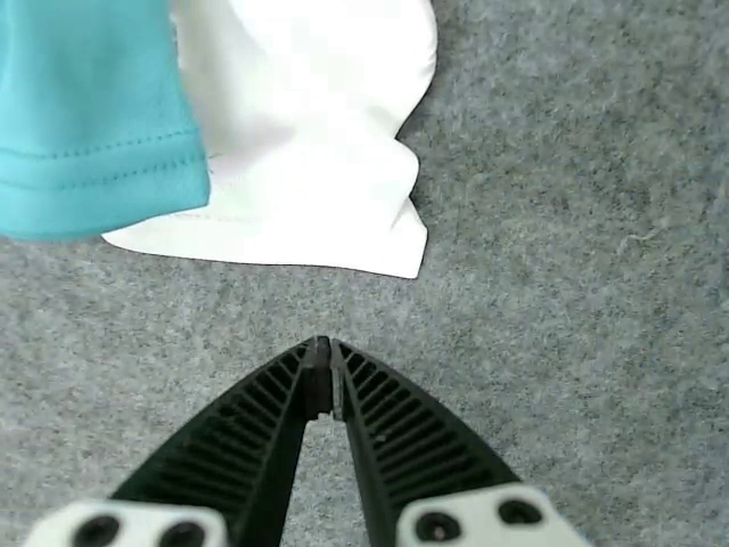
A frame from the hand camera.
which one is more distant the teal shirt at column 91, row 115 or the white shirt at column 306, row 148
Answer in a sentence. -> Of the two, the teal shirt at column 91, row 115 and the white shirt at column 306, row 148, the farther is the white shirt.
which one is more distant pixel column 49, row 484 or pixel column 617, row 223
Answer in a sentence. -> Of the two, pixel column 49, row 484 and pixel column 617, row 223, the farther is pixel column 49, row 484.
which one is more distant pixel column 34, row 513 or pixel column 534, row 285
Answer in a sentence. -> Of the two, pixel column 34, row 513 and pixel column 534, row 285, the farther is pixel column 34, row 513.
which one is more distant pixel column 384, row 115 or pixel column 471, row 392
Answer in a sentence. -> Of the two, pixel column 384, row 115 and pixel column 471, row 392, the farther is pixel column 471, row 392.
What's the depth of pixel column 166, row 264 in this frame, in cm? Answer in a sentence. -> The camera is separated from pixel column 166, row 264 by 19 cm.
